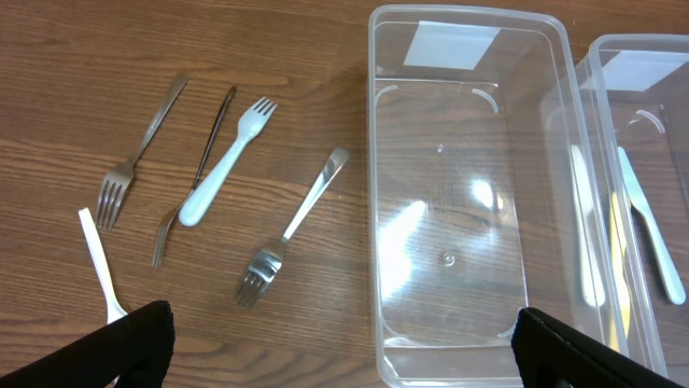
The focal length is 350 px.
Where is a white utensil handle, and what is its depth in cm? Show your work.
Position in the image: (197, 204)
Edges: (184, 225), (237, 139)
Apparent span = √((237 − 184)² + (225 − 139)²) = 101 px
Real span ≈ 10.2 cm
Distance from the camera = focal length × real span ÷ apparent span = 350 × 10.2 ÷ 101 = 35.3 cm
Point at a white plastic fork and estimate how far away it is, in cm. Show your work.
Position in the image: (256, 114)
Edges: (184, 225), (267, 99)
Apparent span = √((267 − 184)² + (225 − 99)²) = 151 px
Real span ≈ 15.8 cm
Distance from the camera = focal length × real span ÷ apparent span = 350 × 15.8 ÷ 151 = 36.6 cm
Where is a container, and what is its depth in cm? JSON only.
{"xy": [489, 230], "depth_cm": 36.9}
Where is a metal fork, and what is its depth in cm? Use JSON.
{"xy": [118, 178], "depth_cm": 34.3}
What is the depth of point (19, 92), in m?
0.366
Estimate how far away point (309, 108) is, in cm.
38.9
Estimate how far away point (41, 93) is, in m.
0.368
